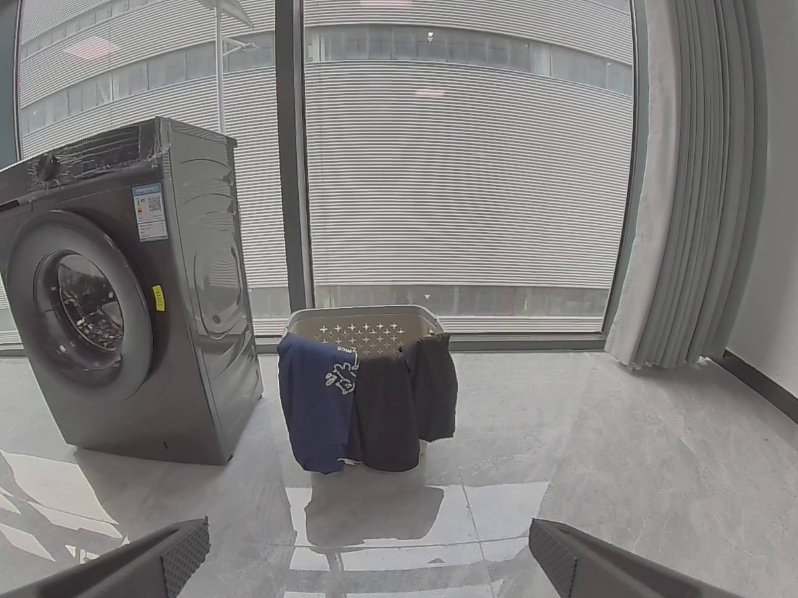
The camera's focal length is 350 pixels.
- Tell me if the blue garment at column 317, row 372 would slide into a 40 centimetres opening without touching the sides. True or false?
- true
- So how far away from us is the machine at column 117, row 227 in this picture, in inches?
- about 23.3 inches
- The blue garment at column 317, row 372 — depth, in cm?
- about 70.9 centimetres
